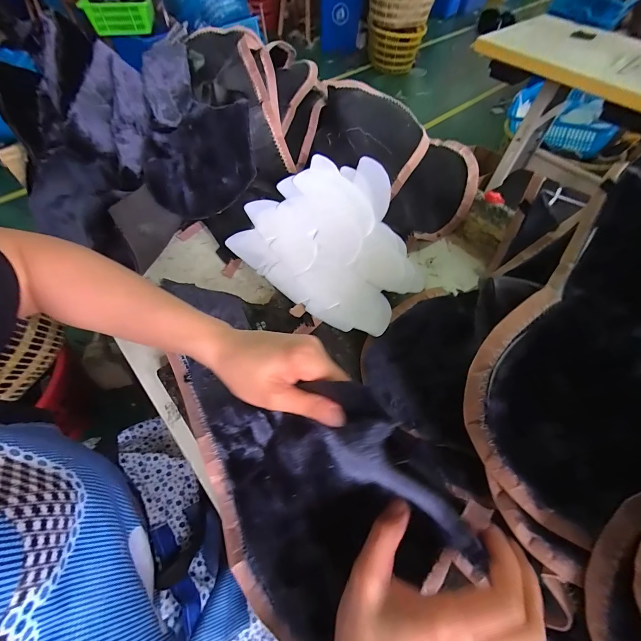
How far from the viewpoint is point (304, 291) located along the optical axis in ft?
1.448

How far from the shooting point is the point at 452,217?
1.775ft

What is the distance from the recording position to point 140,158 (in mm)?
512

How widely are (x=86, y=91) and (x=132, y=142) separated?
0.469 feet

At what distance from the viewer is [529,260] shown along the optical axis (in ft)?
1.477

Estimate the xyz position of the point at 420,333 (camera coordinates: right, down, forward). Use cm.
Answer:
(12.2, 1.5, 39.1)

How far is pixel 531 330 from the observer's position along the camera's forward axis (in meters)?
0.267

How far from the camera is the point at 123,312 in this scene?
287 millimetres

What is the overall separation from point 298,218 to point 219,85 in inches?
10.79

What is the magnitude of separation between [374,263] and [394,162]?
21.7 cm

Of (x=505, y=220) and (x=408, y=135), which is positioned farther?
(x=408, y=135)

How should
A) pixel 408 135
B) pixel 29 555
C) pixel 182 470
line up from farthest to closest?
pixel 408 135 → pixel 182 470 → pixel 29 555

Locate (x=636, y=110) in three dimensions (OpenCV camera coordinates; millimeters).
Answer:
(1032, -686, 1047)

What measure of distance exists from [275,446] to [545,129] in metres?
1.851

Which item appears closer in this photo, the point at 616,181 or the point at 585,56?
the point at 616,181

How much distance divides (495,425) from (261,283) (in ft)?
1.184

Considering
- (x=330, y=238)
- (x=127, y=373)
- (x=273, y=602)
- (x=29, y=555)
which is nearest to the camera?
(x=29, y=555)

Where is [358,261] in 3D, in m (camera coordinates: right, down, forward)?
(0.055, -0.085, 0.461)

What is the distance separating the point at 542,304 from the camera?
0.901 feet

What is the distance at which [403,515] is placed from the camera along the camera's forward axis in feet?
0.807

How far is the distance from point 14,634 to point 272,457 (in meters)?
0.181

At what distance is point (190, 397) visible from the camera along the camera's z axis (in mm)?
357

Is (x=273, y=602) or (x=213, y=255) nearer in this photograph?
(x=273, y=602)
